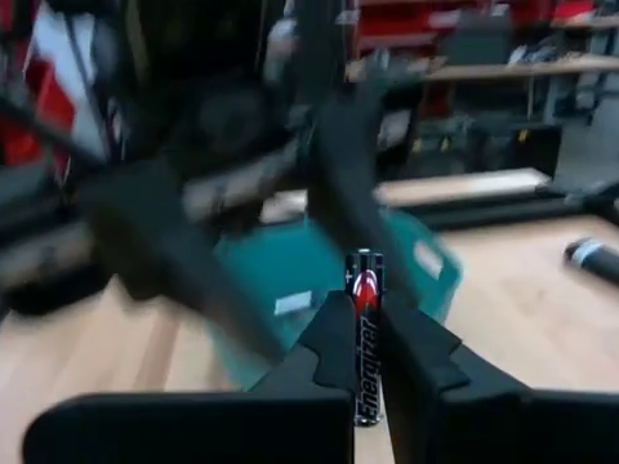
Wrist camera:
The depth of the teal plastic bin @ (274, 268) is 42.8 centimetres.
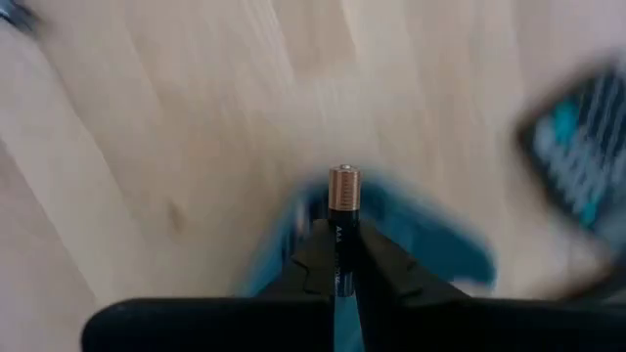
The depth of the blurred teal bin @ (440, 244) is 28.1 centimetres.
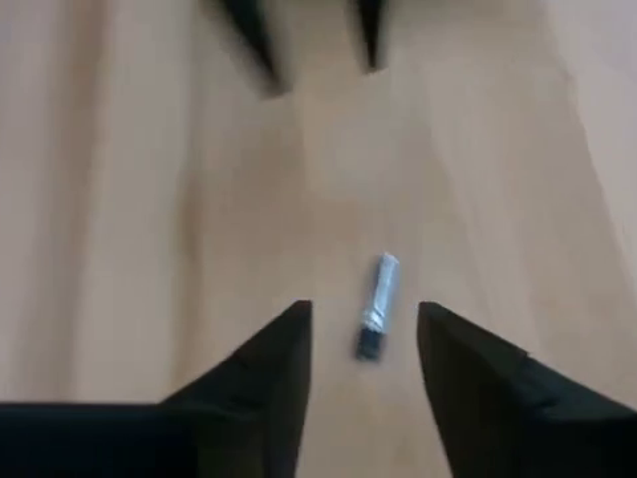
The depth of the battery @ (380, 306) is 18.0 centimetres.
